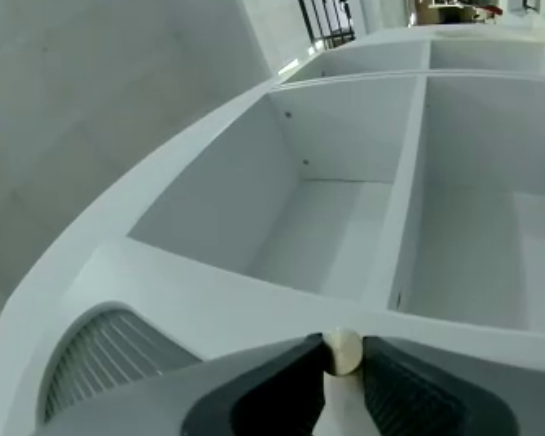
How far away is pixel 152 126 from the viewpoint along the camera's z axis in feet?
14.022

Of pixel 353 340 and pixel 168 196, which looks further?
pixel 168 196

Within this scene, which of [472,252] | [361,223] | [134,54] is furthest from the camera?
[134,54]

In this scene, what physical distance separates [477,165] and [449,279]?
0.778 feet

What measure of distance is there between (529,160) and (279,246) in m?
0.531

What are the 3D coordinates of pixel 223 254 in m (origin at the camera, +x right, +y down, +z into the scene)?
(-0.087, 0.064, 0.446)

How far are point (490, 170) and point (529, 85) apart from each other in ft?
0.595

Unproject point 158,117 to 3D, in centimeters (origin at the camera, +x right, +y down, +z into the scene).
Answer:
(-212.1, -176.9, 431.9)

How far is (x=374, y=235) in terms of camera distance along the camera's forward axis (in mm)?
433

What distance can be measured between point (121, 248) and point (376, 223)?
41.7cm

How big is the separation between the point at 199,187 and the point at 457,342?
0.384 metres

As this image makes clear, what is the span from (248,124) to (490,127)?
0.444m

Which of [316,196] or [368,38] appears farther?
[368,38]

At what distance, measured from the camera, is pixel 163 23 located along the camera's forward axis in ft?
12.501

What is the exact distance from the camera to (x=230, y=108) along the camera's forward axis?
139.2 cm

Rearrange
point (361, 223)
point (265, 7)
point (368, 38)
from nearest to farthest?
1. point (361, 223)
2. point (368, 38)
3. point (265, 7)

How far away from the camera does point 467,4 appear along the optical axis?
3.390m

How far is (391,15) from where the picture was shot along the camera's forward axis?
3519 mm

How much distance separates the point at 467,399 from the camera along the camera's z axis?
1.71 inches

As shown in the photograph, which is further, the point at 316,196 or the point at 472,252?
the point at 316,196

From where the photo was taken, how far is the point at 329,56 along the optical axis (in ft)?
2.011

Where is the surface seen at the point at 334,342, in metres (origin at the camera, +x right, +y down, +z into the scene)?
(0.025, 0.056, 0.101)

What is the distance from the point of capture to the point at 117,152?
394.8cm
